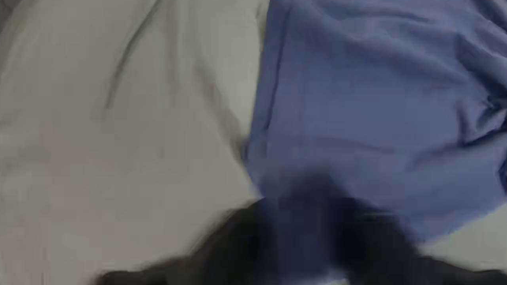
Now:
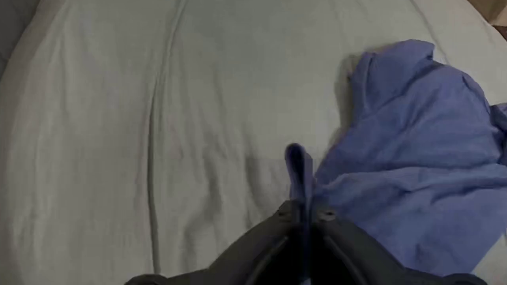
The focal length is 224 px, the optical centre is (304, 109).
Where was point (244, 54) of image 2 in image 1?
out of view
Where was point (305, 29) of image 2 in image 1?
out of view
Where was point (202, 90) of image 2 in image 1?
out of view
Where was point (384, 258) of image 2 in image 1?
on the gripper
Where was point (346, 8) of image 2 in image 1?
out of view
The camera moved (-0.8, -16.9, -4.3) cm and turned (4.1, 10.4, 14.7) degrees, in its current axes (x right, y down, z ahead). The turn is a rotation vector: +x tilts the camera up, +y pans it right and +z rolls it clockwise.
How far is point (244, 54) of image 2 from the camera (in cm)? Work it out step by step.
In image 1: out of view, so can't triangulate
Estimated depth ≈ 30.4 cm
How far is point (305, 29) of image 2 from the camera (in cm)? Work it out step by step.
In image 1: out of view, so can't triangulate
Estimated depth ≈ 34.8 cm
